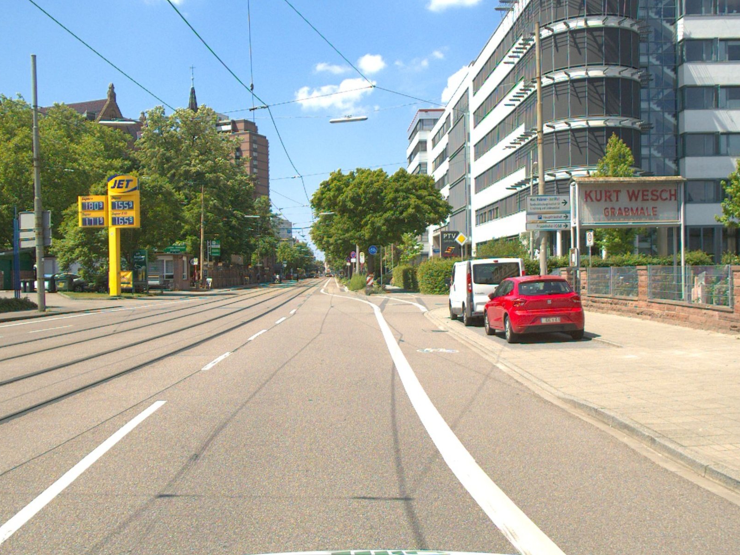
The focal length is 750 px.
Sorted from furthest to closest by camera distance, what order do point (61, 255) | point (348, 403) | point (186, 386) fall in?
point (61, 255) > point (186, 386) > point (348, 403)

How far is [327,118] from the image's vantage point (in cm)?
3368

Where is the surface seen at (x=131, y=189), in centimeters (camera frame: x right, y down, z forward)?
(-1622, -568, 5047)

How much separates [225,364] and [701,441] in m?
8.25

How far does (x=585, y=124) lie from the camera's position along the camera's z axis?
4935 cm

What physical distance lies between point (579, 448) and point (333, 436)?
2.25 meters

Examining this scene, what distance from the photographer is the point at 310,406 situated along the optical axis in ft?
29.0

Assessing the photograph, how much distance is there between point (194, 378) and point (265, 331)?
9539mm

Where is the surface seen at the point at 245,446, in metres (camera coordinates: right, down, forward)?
(-1.13, 1.46, 6.78)

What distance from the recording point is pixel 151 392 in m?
9.69

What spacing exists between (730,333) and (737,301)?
0.72 metres

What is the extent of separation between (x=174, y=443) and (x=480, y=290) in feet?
54.3

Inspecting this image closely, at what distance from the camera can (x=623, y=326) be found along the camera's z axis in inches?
740

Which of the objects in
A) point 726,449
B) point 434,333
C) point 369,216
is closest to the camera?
point 726,449

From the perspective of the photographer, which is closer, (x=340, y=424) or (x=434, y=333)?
(x=340, y=424)

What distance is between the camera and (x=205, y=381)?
35.3 feet

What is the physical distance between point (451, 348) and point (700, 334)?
5.09 meters

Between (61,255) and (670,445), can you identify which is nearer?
(670,445)

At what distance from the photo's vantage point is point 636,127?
50551 mm

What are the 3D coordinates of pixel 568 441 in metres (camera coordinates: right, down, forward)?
(1.86, 1.47, 7.09)

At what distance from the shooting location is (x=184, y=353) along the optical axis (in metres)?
15.1

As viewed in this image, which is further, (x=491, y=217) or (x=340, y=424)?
(x=491, y=217)

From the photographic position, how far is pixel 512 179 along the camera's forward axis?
5941 cm
